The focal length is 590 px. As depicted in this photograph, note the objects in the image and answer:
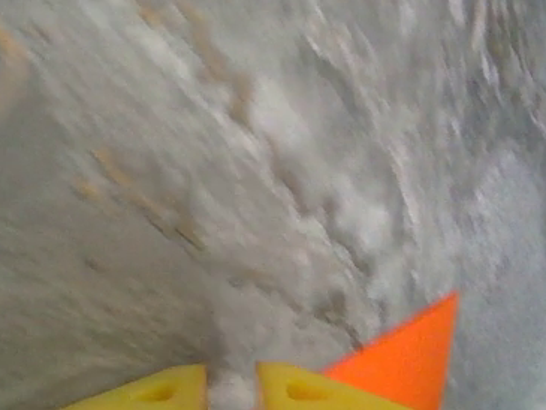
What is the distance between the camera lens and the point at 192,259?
86mm

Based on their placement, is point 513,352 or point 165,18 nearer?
point 165,18

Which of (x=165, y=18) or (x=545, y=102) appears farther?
(x=545, y=102)

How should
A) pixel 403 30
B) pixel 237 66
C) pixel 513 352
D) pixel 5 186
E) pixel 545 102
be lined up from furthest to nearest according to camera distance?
pixel 513 352, pixel 545 102, pixel 403 30, pixel 237 66, pixel 5 186

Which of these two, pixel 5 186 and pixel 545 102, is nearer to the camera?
pixel 5 186

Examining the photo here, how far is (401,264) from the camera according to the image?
13.4 centimetres

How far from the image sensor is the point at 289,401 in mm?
77

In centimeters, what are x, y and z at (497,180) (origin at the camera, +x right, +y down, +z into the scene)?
(5.9, -0.7, 16.1)

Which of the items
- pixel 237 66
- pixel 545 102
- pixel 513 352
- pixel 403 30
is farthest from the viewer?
pixel 513 352

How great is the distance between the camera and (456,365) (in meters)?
0.17

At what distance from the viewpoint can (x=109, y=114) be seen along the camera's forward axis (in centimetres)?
6.9

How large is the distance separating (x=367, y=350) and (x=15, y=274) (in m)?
0.09

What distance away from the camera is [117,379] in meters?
0.08

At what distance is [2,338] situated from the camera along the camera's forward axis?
67mm

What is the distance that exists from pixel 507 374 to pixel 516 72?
0.370 feet

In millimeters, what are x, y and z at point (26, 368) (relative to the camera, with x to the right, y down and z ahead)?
(-30, 20, 70)

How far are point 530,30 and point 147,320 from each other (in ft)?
0.40

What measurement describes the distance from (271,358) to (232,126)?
46mm

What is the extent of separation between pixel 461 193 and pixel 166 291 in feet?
0.29

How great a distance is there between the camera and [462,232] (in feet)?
0.50

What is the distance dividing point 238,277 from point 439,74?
0.06m

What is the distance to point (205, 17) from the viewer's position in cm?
7.6

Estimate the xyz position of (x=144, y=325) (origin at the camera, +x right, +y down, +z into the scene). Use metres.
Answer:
(-0.018, 0.017, 0.083)
